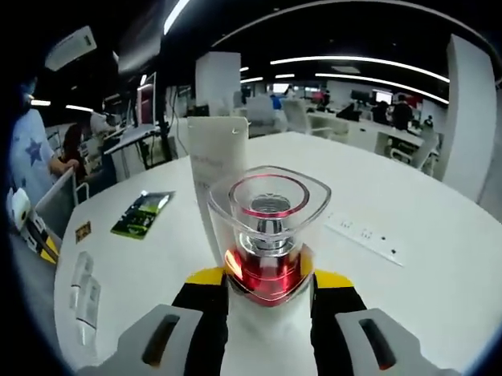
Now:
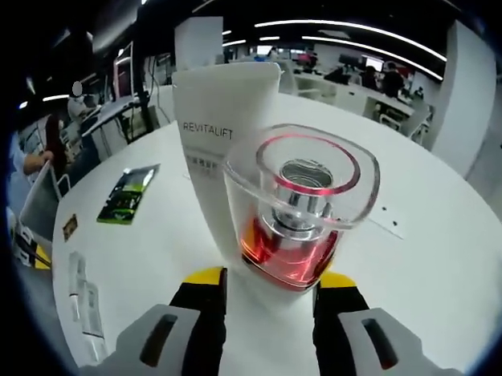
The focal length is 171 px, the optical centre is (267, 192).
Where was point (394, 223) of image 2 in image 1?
[393, 251]
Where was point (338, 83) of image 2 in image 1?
[350, 120]
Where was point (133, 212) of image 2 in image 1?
[146, 229]
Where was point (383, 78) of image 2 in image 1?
[393, 111]
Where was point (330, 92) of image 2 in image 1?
[343, 130]
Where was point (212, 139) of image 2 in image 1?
[210, 167]
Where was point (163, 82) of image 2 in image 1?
[183, 115]
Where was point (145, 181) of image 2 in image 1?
[160, 204]
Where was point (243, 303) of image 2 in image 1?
[234, 316]
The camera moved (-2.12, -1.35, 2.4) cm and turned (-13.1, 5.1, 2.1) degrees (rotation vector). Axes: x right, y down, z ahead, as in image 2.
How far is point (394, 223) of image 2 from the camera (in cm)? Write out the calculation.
In image 1: (393, 251)
Lens distortion: too large to triangulate
Depth by eye ≈ 22.4 cm
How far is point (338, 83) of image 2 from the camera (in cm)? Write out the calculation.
In image 1: (350, 120)
Lens distortion: too large to triangulate
Depth by eye ≈ 167.6 cm
